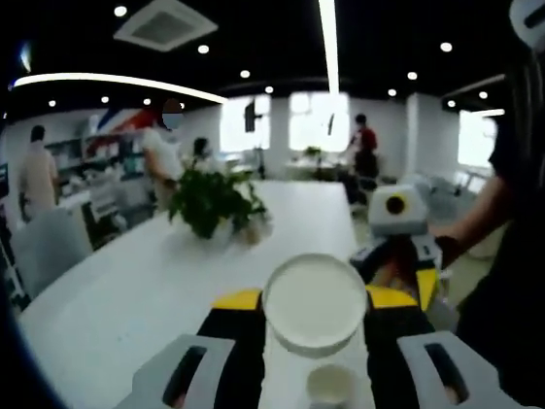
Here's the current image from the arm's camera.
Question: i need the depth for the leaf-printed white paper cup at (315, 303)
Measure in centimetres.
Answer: 9.0 cm

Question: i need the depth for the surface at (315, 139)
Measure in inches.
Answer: 198.6 in

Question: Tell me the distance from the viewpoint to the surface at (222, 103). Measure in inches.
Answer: 215.6 in

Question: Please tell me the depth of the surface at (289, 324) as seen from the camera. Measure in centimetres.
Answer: 8.3 cm

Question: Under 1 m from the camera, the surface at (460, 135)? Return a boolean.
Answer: false

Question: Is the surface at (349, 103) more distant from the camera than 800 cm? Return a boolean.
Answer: false

